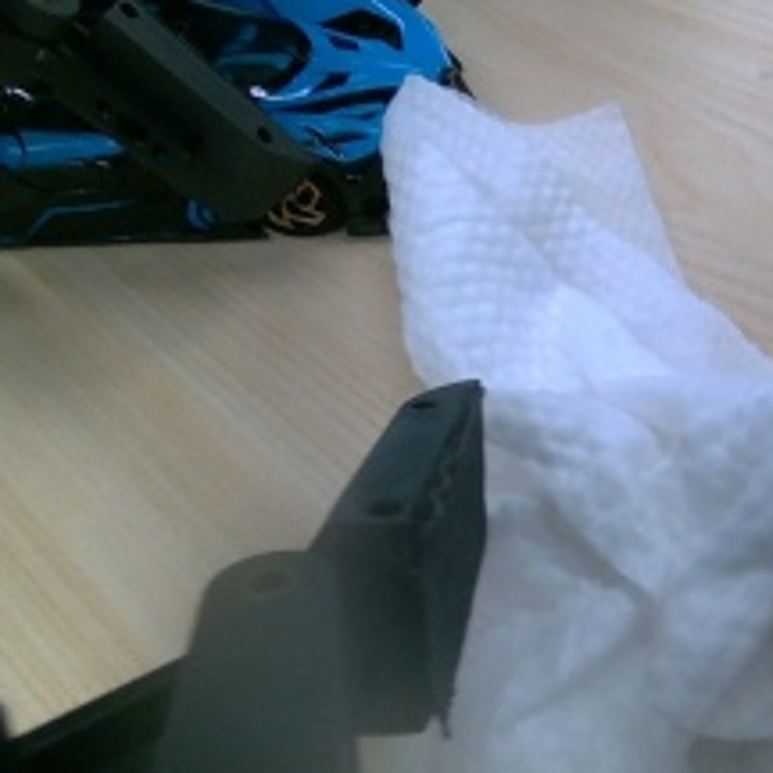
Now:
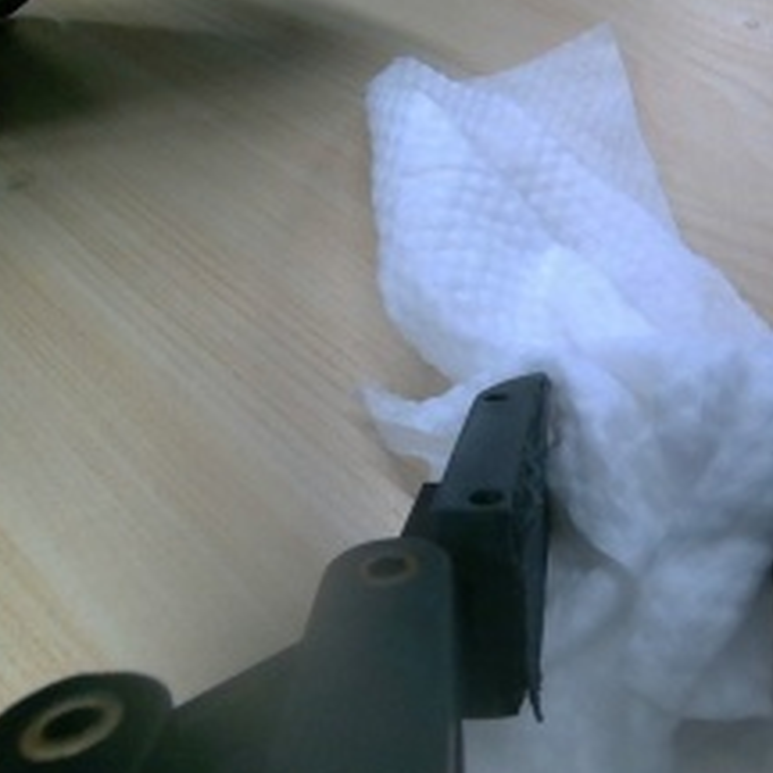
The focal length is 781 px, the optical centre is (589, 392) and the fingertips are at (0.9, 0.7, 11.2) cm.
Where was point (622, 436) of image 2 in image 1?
[641, 467]
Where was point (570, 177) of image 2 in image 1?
[581, 228]
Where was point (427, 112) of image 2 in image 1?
[436, 164]
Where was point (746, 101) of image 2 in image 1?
[759, 149]
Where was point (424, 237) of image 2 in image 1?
[438, 294]
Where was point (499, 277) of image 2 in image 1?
[512, 327]
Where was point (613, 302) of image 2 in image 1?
[626, 344]
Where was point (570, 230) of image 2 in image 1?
[581, 277]
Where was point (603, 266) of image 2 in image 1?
[614, 310]
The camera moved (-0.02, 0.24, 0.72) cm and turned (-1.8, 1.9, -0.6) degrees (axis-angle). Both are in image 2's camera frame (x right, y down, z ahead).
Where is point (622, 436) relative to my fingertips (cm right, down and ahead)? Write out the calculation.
Match in image 1: (641, 467)
Lens distortion: small
With the camera's turn undone = (641, 467) rotated by (1.8, -1.9, 0.6) degrees = (614, 443)
Disparity in x = 614 − 622 = -8 px, too small to triangulate
Depth ≈ 8.9 cm
Right of the camera = (x − centre x) × depth ÷ focal length = (622 − 589) × 8.9 ÷ 781 = 0.4 cm
Down from the camera = (y − centre y) × depth ÷ focal length = (436 − 392) × 8.9 ÷ 781 = 0.5 cm
Offset = (right, down, depth) − fingertips = (0.4, 0.5, 8.9) − (0.9, 0.7, 11.2) = (-0.5, -0.2, -2.3) cm
Between the fingers? yes
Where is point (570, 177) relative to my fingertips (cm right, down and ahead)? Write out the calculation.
Match in image 1: (581, 228)
Lens distortion: small
With the camera's turn undone = (581, 228) rotated by (1.8, -1.9, 0.6) degrees = (557, 202)
Disparity in y = 202 − 177 = 25 px
Pixels from centre = 202 − 392 = -190 px
Depth = (focal length × move down − pixels from centre × move ahead) ÷ disparity = (781 × 0.24 − (-190) × 0.72) ÷ 25 = (187.44 − (-136.8)) ÷ 25 = 324.24 ÷ 25 = 13.0 cm
Right of the camera = (x − centre x) × depth ÷ focal length = (570 − 589) × 13.0 ÷ 781 = -0.3 cm
Down from the camera = (y − centre y) × depth ÷ focal length = (177 − 392) × 13.0 ÷ 781 = -3.6 cm
Offset = (right, down, depth) − fingertips = (-0.3, -3.6, 13.0) − (0.9, 0.7, 11.2) = (-1.2, -4.3, 1.8) cm
Between the fingers? no
